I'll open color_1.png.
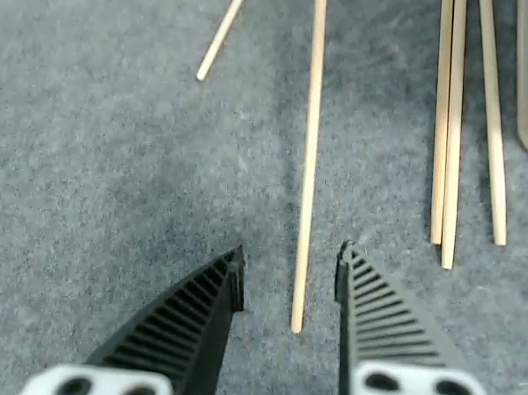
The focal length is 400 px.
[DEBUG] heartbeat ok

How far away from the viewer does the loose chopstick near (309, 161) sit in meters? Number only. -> 0.222
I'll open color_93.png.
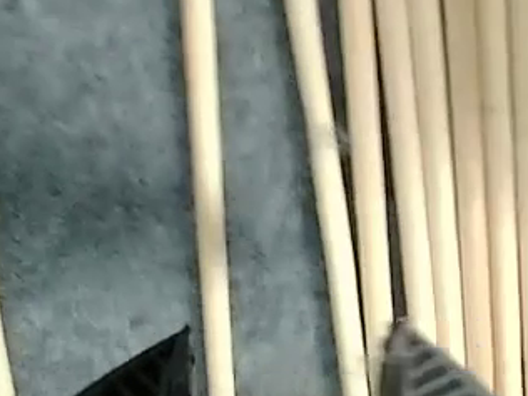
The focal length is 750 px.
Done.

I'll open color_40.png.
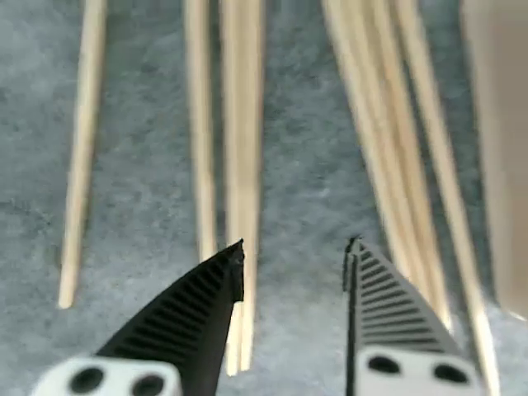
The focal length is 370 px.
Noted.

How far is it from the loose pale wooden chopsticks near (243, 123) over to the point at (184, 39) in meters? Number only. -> 0.035
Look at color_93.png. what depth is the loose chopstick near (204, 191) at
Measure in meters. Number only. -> 0.151
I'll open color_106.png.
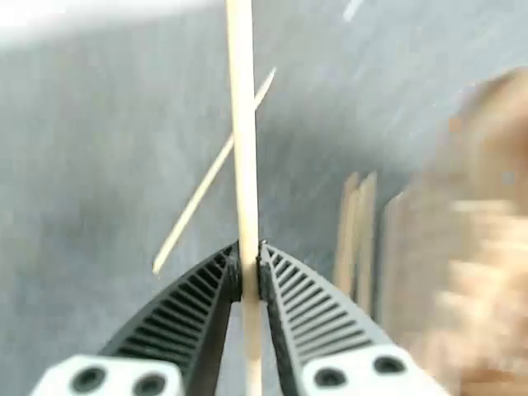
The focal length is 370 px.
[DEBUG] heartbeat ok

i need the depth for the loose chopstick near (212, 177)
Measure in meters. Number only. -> 0.320
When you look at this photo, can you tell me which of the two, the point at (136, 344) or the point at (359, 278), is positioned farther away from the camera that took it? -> point at (359, 278)
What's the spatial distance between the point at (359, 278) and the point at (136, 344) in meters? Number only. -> 0.221
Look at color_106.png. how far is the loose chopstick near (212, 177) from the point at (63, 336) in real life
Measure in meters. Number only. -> 0.177
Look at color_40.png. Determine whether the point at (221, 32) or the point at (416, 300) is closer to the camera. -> point at (416, 300)
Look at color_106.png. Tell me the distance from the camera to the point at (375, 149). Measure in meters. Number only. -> 0.303
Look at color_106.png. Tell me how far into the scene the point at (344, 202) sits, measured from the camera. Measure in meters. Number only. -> 0.297
